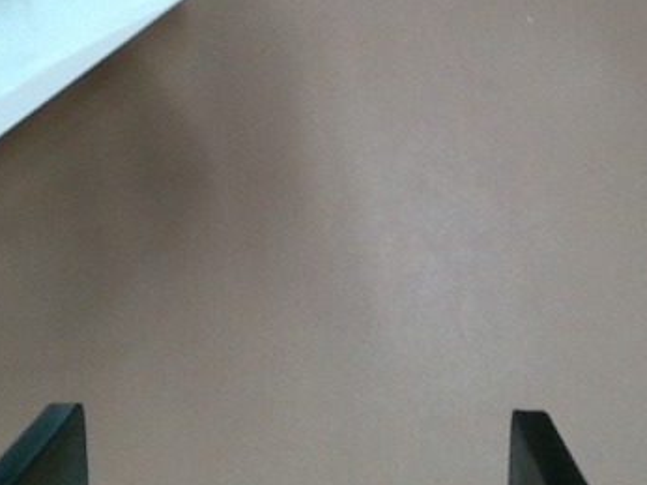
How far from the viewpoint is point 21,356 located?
1.367 feet

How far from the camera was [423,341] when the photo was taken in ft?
1.362

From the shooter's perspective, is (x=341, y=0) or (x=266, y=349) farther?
(x=266, y=349)

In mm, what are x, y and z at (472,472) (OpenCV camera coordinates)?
(86, 130, 426)

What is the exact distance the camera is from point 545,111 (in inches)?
15.61

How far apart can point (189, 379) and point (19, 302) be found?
103 mm

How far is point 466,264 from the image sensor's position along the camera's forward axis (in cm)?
40.9

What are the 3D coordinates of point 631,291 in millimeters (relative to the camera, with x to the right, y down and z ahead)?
(176, 27, 411)

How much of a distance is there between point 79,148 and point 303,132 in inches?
4.88

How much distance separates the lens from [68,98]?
39.7 cm

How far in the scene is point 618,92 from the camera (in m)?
0.395

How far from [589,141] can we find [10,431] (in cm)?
36.4

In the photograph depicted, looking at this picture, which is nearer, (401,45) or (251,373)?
(401,45)

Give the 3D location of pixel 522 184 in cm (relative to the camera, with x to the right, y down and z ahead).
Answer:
(11.2, -3.3, 40.3)

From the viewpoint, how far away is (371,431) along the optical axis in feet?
1.386

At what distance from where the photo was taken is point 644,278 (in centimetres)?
41.0

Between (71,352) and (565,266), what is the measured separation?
0.922ft

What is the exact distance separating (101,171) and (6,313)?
9.5cm

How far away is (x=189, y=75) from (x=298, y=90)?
0.060 metres

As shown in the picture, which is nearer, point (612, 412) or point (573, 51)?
point (573, 51)

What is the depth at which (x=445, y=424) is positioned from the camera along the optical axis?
422mm
